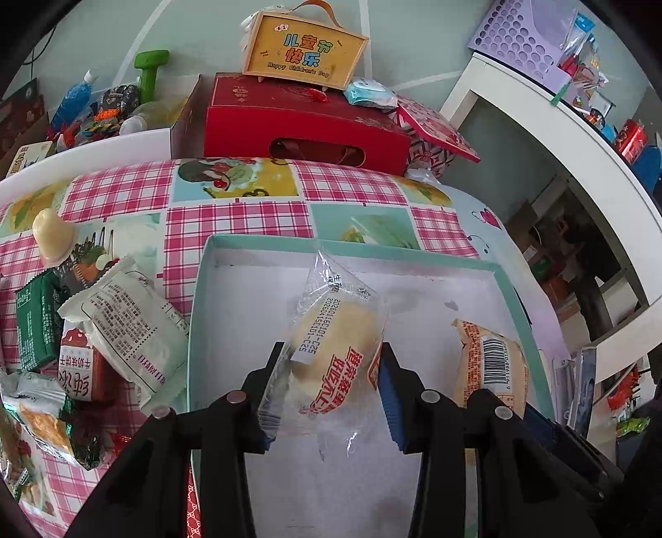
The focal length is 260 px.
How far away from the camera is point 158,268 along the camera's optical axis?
0.155 meters

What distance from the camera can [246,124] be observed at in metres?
0.269

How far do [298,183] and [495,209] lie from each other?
1342 millimetres

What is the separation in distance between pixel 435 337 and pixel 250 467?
0.558 ft

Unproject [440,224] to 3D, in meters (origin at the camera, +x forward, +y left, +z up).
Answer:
(0.291, -0.139, 0.076)

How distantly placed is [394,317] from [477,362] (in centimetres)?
7.7

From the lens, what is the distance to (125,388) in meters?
0.109

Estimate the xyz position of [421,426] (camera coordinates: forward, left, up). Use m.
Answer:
(0.071, -0.030, -0.047)

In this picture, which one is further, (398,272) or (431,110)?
(431,110)

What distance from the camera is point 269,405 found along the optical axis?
8.4 cm

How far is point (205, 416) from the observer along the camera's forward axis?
0.241 feet

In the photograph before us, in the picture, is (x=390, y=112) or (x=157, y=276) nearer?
(x=157, y=276)

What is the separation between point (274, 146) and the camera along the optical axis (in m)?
0.305

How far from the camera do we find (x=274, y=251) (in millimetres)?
178

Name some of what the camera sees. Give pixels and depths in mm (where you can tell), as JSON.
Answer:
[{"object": "checked tabletop", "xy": [232, 215], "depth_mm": 194}, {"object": "green packet", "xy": [35, 327]}, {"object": "clear-wrapped bun", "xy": [335, 356]}, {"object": "white packet", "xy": [128, 327], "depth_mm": 103}, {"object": "yellow gift case", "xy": [304, 54]}, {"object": "teal-rimmed tray", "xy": [199, 290], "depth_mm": 135}]

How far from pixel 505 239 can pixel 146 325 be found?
1.579 ft

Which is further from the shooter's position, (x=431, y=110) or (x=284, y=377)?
(x=431, y=110)

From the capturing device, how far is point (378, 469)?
0.422 ft
